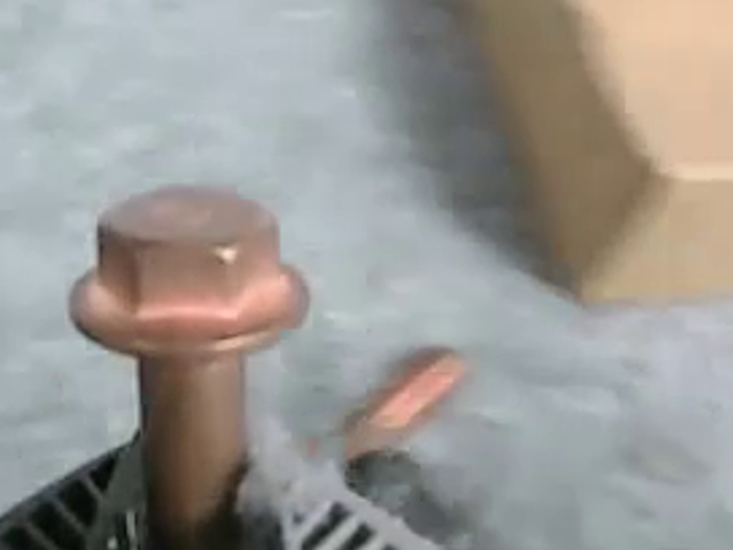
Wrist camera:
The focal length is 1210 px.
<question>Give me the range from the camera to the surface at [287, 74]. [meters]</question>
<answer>~0.321m</answer>
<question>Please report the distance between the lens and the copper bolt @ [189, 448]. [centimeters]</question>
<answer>~11.3cm</answer>
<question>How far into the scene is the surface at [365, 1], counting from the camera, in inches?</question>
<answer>~13.5in</answer>
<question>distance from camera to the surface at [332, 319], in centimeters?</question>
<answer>~28.0cm</answer>
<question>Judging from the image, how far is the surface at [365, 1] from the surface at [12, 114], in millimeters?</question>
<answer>~106mm</answer>
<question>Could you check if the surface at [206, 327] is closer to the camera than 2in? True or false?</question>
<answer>false</answer>
